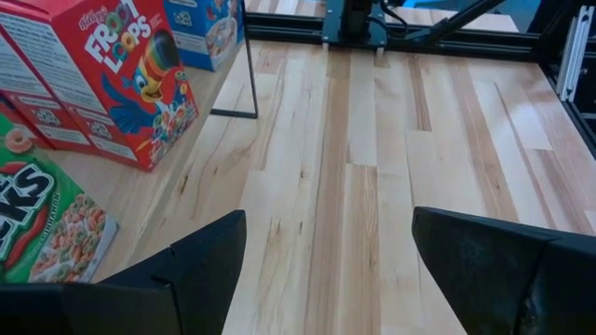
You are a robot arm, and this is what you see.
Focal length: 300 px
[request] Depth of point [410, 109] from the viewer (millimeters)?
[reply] 503
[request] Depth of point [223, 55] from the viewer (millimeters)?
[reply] 317
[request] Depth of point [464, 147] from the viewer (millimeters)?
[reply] 454
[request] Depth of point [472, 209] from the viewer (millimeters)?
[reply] 389
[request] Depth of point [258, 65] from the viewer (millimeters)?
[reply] 573
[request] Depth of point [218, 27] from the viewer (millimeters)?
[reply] 294
